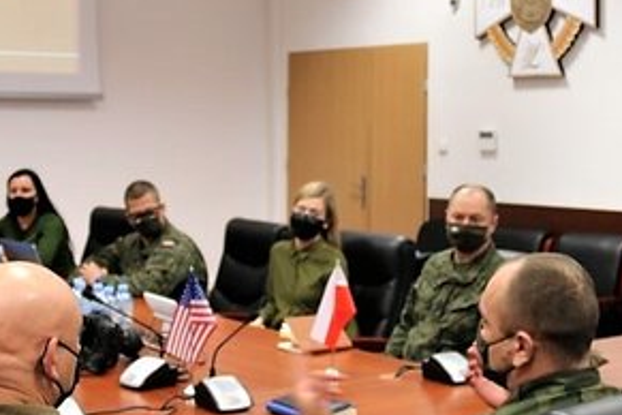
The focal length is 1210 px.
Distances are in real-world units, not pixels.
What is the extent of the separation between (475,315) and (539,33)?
2907mm

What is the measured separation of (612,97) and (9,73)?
3.80 metres

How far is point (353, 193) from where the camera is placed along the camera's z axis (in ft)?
26.5

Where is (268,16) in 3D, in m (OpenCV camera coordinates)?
(-0.32, -1.42, 8.93)

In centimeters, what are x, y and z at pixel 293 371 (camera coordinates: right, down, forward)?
(-5, 49, 363)

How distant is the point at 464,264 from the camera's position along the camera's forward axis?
14.4ft

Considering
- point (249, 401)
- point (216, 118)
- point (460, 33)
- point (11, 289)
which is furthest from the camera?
point (216, 118)

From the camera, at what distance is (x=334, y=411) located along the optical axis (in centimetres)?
297

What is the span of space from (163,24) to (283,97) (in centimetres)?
102

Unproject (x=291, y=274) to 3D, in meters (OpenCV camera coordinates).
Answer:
(-0.08, 0.28, 5.10)

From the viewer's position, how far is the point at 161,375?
11.0 ft

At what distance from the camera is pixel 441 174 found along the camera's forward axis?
24.4ft

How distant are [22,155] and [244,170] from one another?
174 cm

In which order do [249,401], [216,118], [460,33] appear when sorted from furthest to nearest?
[216,118] → [460,33] → [249,401]

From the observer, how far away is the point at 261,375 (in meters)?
3.56

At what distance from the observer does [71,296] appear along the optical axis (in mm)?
1904

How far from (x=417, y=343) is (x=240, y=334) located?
2.13ft

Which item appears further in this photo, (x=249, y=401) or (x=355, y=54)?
(x=355, y=54)

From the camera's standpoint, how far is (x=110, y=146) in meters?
8.33

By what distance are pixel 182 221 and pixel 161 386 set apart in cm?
541

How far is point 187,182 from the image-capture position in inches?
342

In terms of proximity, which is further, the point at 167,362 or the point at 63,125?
the point at 63,125

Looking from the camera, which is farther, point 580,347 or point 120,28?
point 120,28
